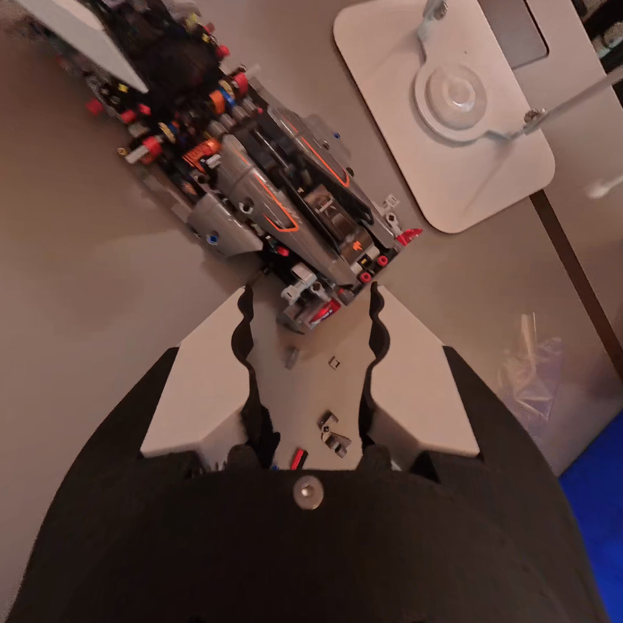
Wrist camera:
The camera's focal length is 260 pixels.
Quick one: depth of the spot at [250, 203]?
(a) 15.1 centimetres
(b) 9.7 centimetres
a
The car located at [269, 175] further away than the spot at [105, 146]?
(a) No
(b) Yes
a
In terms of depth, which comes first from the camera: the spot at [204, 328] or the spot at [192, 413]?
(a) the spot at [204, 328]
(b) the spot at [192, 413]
b
